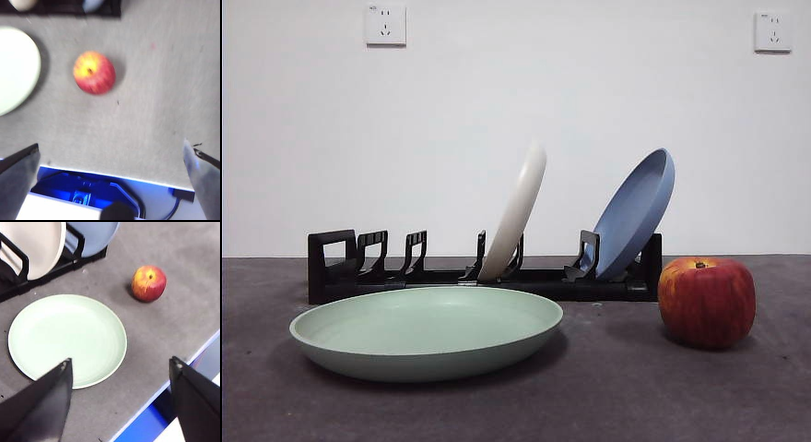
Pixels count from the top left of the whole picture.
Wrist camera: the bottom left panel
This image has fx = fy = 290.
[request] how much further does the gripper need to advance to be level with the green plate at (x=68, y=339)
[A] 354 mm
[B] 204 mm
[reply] A
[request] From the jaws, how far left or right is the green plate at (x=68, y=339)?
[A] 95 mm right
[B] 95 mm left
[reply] B
